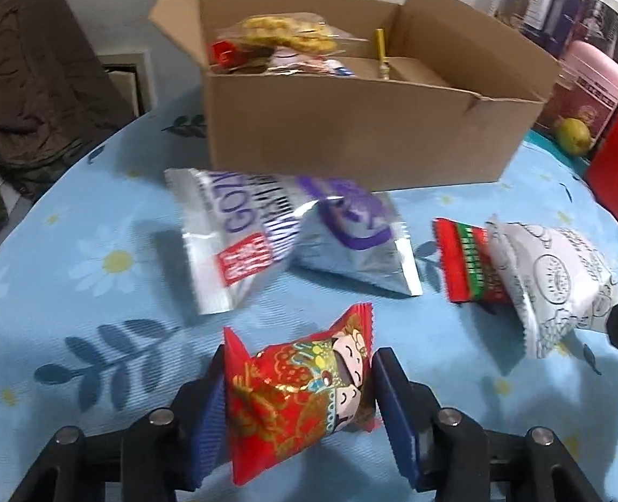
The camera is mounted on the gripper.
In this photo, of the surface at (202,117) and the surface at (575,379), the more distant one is the surface at (202,117).
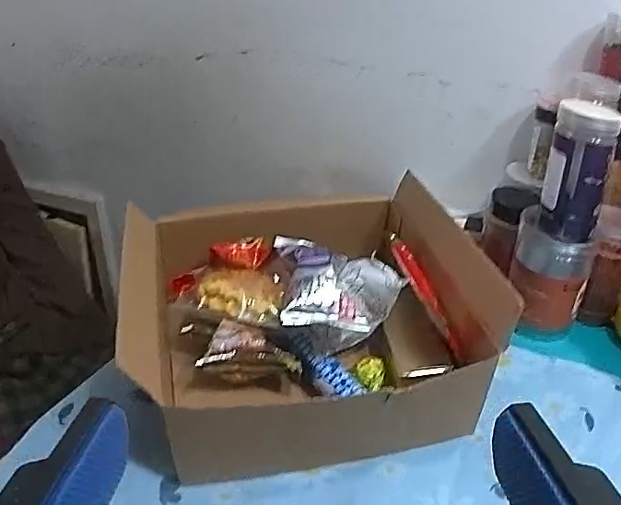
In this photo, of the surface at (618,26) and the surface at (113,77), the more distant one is the surface at (113,77).
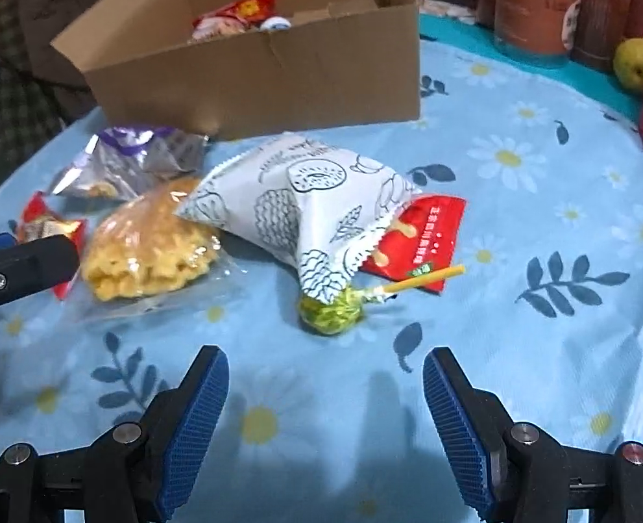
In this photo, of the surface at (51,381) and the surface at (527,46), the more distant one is the surface at (527,46).
